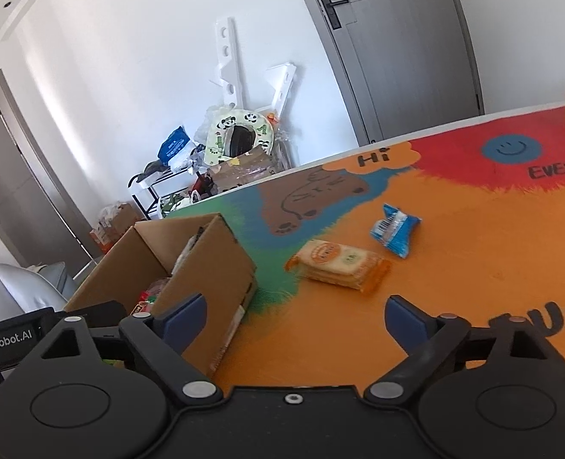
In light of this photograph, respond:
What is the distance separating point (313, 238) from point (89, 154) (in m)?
2.582

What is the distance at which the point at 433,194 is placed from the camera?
35.6 centimetres

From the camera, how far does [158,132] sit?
6.801 feet

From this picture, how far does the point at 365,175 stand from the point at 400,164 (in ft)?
0.184

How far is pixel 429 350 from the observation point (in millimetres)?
71

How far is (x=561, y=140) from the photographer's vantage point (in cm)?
31.4

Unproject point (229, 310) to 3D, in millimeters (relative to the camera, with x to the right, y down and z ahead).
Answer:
(-50, 75, 288)

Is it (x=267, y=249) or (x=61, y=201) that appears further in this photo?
(x=61, y=201)

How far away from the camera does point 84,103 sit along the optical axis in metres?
1.994

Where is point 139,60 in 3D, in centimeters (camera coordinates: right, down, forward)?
(-96.1, -111.0, 175.9)

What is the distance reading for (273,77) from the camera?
1682 mm

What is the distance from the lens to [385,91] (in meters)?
1.692

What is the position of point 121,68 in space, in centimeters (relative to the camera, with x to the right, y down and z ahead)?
(-111.7, -109.8, 180.1)

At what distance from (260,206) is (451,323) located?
441 mm

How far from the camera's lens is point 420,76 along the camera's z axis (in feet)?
5.233

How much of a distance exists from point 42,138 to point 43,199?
531 mm

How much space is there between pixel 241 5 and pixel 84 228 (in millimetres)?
2271

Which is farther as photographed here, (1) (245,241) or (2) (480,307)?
(1) (245,241)

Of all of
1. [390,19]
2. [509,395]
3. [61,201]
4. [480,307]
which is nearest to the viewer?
[509,395]

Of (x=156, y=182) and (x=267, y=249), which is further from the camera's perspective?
(x=156, y=182)

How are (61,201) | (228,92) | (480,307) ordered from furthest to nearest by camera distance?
(61,201) > (228,92) > (480,307)

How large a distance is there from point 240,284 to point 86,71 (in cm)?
240.9

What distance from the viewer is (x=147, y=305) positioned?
1.047 feet
